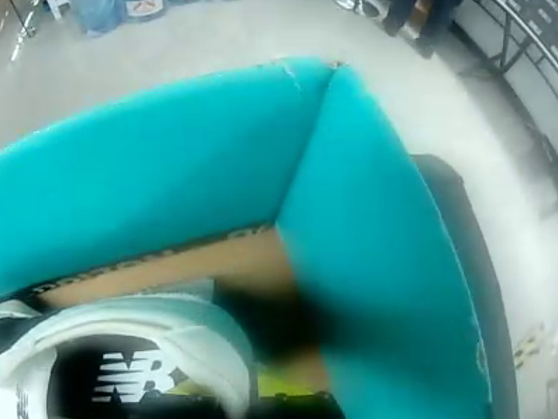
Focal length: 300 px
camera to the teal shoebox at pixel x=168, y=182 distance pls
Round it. About 12 cm.
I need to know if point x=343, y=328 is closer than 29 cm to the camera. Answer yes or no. Yes
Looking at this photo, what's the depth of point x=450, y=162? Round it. 31 cm or so.
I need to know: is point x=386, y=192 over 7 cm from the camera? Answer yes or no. Yes
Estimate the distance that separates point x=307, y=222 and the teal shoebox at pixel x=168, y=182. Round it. That's roughly 8 cm.
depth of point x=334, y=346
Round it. Roughly 17 cm.
